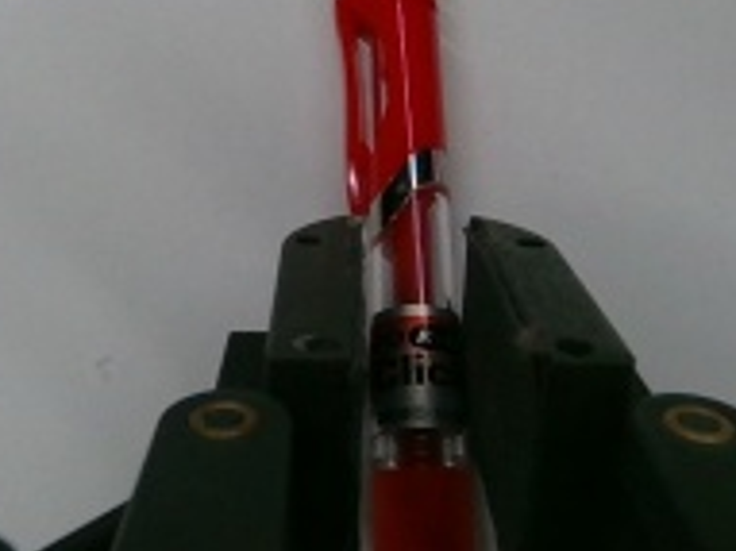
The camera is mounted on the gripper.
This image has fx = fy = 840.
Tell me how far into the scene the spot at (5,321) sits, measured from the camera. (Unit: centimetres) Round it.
around 11 cm
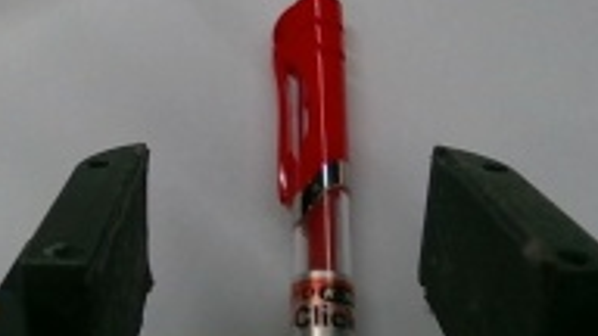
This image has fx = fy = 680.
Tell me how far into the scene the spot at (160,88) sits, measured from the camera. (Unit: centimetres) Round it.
around 15 cm
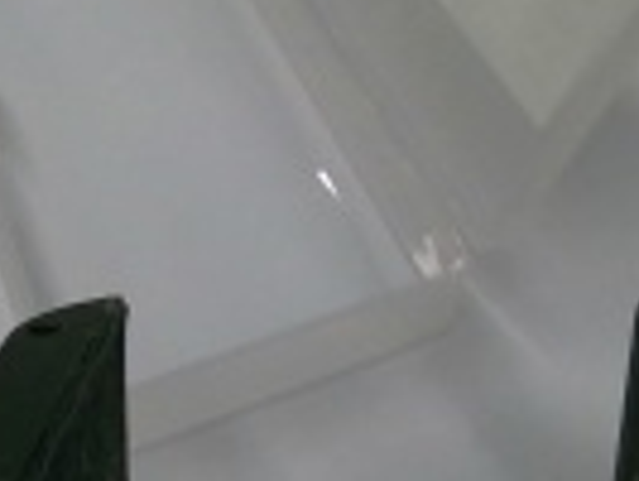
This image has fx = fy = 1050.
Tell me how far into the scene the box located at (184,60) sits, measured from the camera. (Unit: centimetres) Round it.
around 23 cm
